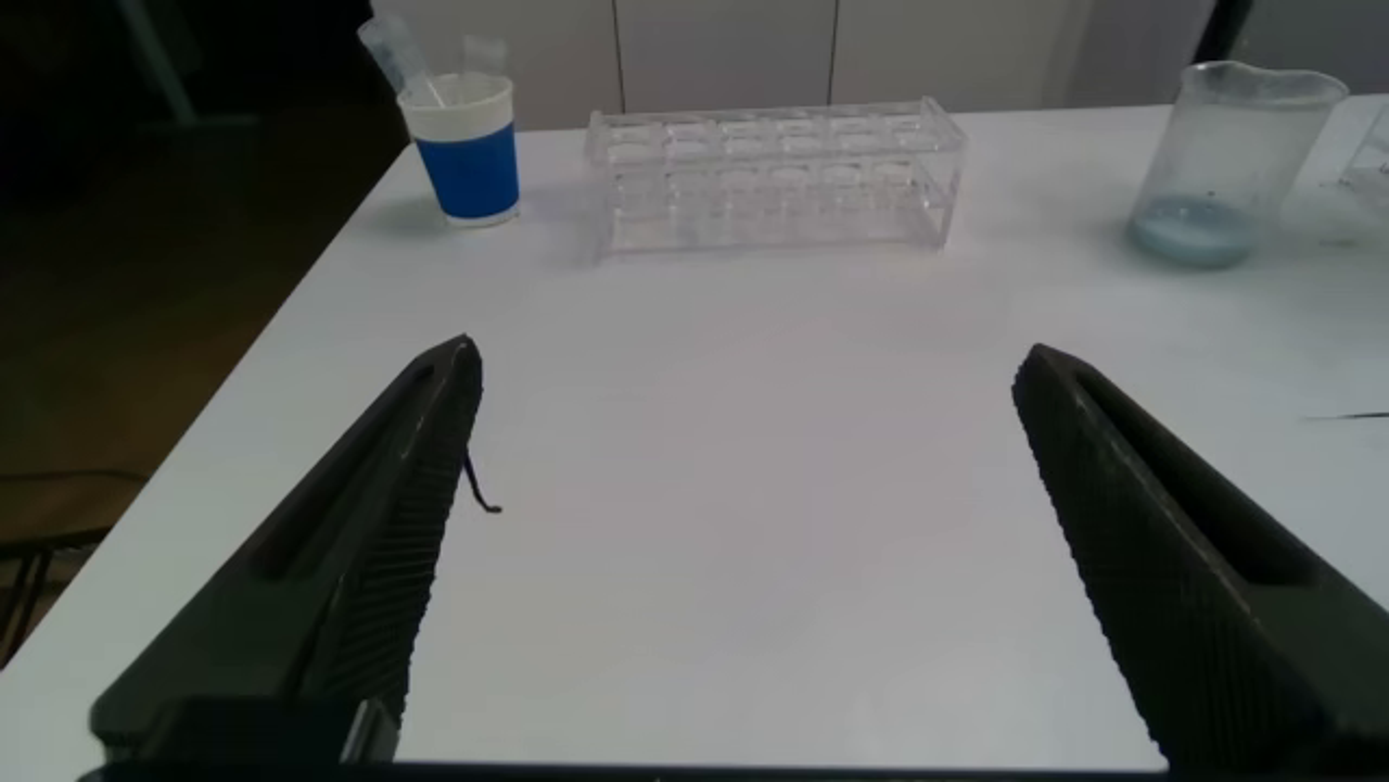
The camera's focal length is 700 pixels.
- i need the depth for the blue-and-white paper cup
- 469 millimeters
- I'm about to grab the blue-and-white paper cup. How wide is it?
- 66 millimeters
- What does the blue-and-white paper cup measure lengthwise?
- 107 millimeters
